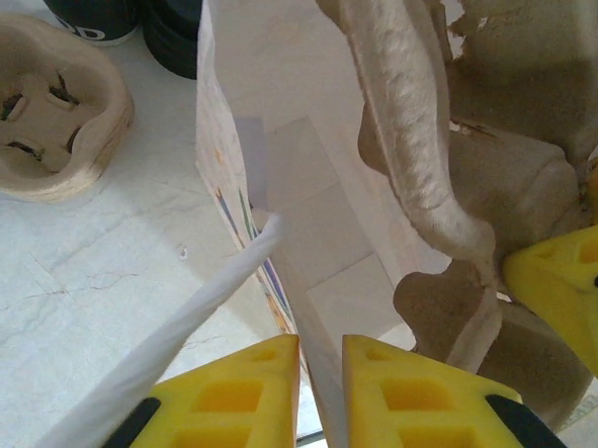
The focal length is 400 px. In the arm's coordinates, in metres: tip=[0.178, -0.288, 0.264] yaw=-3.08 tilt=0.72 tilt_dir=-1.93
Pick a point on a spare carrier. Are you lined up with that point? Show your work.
Spare carrier: at (61, 130)
Going straight down, the gripper lands at: (218, 306)
Error right in the picture ≈ -0.117 m
Error up in the picture ≈ 0.126 m
Picture right, in the arm's axes = (cos(yaw), sin(yaw)) = (cos(-3.08), sin(-3.08)) = (-0.998, -0.062)
Picture up, in the arm's axes = (-sin(yaw), cos(yaw)) = (0.062, -0.998)
Move = error right × picture right + error up × picture up = -0.117 × (-0.998, -0.062) + 0.126 × (0.062, -0.998) = (0.125, -0.118) m
Goal = tip + move = (0.178, -0.288) + (0.125, -0.118) = (0.303, -0.406) m
Length of the move = √(0.125² + (-0.118)²) = 0.172 m
Lined up (within 0.02 m)? 0.172 ≥ 0.02, so no
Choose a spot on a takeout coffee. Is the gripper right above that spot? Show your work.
Takeout coffee: at (170, 18)
Going straight down, the gripper lands at: (218, 306)
Error right in the picture ≈ -0.048 m
Error up in the picture ≈ 0.203 m
Picture right, in the arm's axes = (cos(yaw), sin(yaw)) = (cos(-3.08), sin(-3.08)) = (-0.998, -0.062)
Picture up, in the arm's axes = (-sin(yaw), cos(yaw)) = (0.062, -0.998)
Move = error right × picture right + error up × picture up = -0.048 × (-0.998, -0.062) + 0.203 × (0.062, -0.998) = (0.060, -0.200) m
Goal = tip + move = (0.178, -0.288) + (0.060, -0.200) = (0.238, -0.488) m
Length of the move = √(0.060² + (-0.200)²) = 0.209 m
Lined up (within 0.02 m)? 0.209 ≥ 0.02, so no
